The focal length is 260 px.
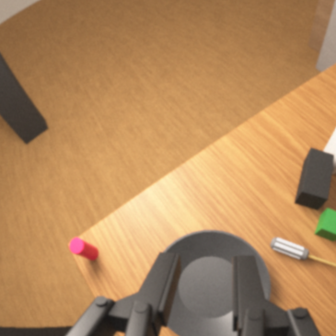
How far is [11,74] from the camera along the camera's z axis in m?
1.158

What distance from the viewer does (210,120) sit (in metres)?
1.316

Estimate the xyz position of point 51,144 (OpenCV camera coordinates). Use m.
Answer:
(-0.716, -0.128, 1.450)

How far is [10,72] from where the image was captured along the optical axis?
116.0 centimetres

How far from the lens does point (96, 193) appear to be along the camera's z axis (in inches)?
48.39

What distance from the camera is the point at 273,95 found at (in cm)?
133.0

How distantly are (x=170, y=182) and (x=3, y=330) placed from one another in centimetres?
58.0

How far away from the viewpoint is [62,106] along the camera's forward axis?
5.261 feet

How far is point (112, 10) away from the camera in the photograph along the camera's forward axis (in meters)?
2.260

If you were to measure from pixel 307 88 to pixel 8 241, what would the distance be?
1.492 meters

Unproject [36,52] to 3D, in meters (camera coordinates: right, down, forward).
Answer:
(-1.349, -1.078, 2.131)

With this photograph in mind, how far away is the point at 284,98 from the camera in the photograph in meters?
0.449

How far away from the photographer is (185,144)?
1267mm

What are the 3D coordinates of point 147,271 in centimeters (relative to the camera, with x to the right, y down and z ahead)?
(-3.5, 14.6, 34.5)
